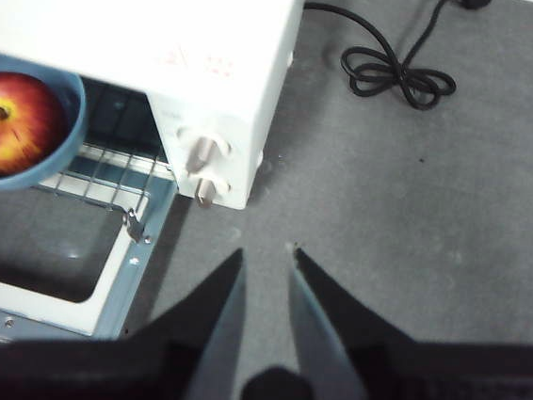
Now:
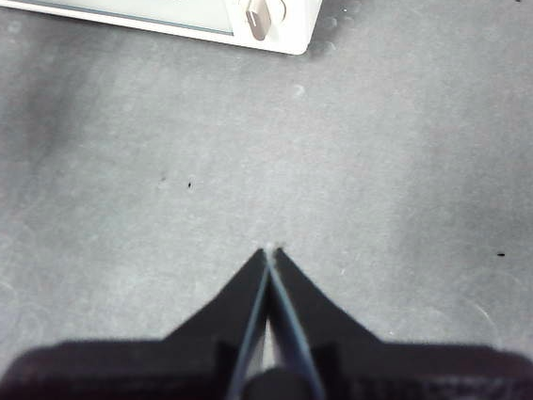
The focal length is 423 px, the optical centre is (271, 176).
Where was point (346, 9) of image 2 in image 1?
[280, 156]
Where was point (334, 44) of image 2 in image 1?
[269, 189]
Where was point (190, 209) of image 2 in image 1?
hidden
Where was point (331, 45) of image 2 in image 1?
[266, 190]
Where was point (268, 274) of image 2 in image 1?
on the gripper
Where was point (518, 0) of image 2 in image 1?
[421, 160]
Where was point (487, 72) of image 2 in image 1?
[394, 228]
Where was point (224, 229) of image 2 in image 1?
hidden
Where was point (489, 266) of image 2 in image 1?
out of view
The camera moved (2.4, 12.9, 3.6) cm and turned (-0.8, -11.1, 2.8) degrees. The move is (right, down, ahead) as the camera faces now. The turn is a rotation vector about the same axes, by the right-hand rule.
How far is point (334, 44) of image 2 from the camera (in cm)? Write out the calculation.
In image 1: (269, 189)
Lens distortion: small
With the camera's turn undone = (269, 189) rotated by (0.8, 11.1, -2.8) degrees = (352, 181)
Shift in y = 181 - 44 = 137 px
Pixels from centre = 181 - 176 = 5 px
Depth = (focal length * move down - pixels from centre * move ahead) / shift = (423 * 12.9 - 5 * 3.6) / 137 = (5456.7 - 18) / 137 = 5438.7 / 137 = 39.7 cm
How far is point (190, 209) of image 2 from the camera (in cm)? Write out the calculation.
In image 1: hidden, so can't triangulate
Depth ≈ 35.2 cm
